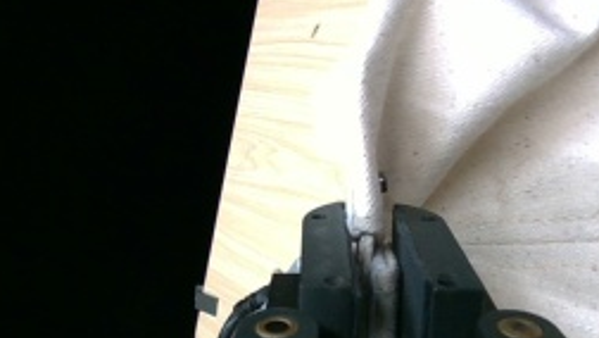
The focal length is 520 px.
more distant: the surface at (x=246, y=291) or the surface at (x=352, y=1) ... surface at (x=246, y=291)
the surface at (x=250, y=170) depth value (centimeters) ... 56.4
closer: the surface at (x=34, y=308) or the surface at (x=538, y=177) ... surface at (x=538, y=177)
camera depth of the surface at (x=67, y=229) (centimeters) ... 97.6
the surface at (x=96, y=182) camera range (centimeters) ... 98.7
